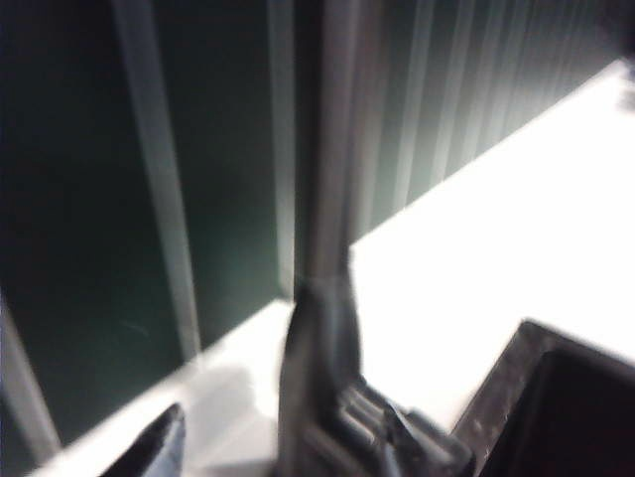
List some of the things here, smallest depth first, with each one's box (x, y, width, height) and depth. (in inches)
1. black faucet: [277, 0, 196, 477]; 7.4 in
2. black sink: [453, 322, 182, 155]; 14.6 in

